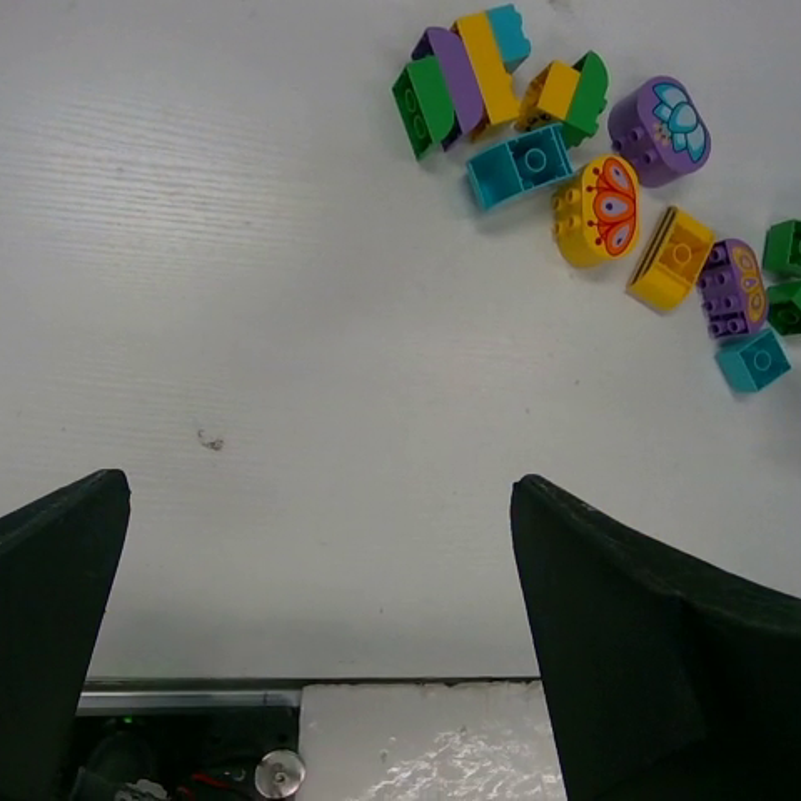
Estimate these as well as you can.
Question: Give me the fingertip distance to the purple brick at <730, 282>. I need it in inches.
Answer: 14.9

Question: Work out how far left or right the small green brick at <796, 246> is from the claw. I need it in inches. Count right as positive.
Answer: 12.1

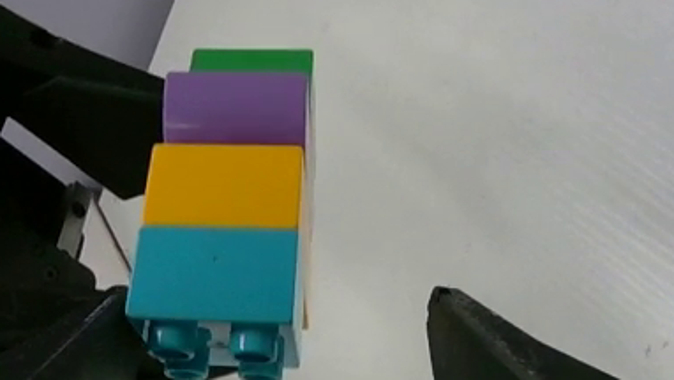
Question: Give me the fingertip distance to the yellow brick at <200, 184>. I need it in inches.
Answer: 1.2

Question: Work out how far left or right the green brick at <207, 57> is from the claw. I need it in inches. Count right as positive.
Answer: -0.8

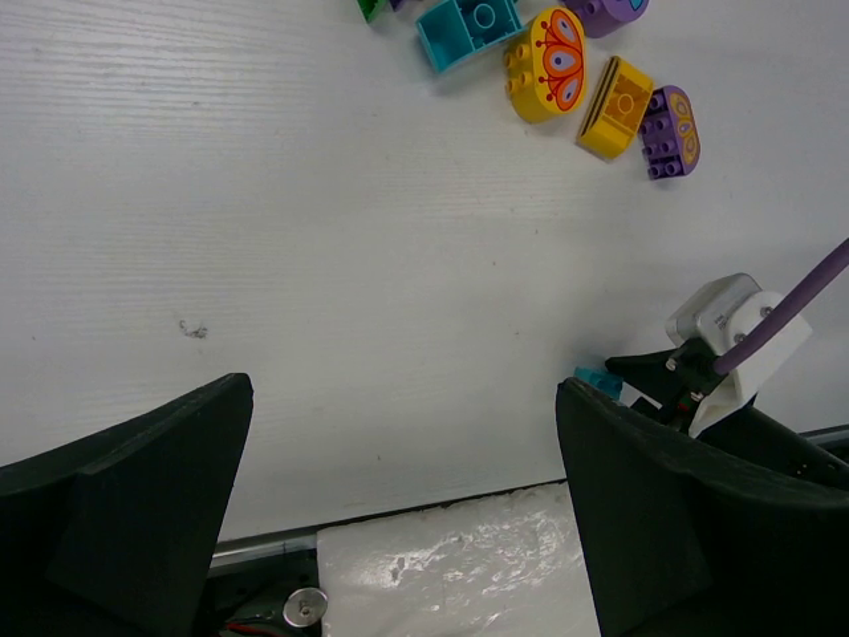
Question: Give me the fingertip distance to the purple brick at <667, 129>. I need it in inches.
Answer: 12.3

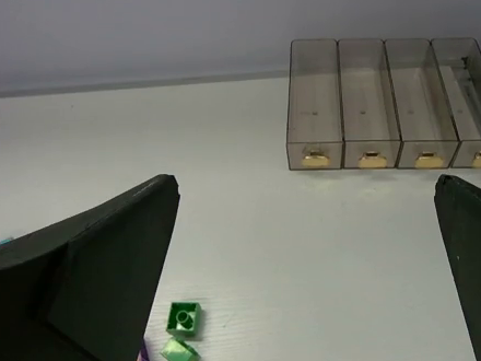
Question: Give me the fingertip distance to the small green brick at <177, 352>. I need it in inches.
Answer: 16.1

